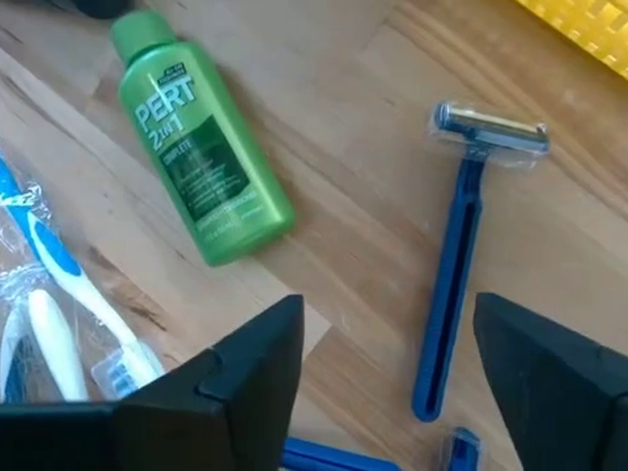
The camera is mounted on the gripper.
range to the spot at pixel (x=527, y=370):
76 mm.
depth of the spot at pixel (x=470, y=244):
145 mm.
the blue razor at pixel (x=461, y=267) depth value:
146 mm.
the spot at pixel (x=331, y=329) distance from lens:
164 mm.
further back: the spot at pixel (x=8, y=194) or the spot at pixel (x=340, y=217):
The spot at pixel (x=8, y=194).
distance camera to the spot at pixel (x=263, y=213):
150 mm.
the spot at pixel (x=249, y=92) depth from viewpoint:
169 mm.
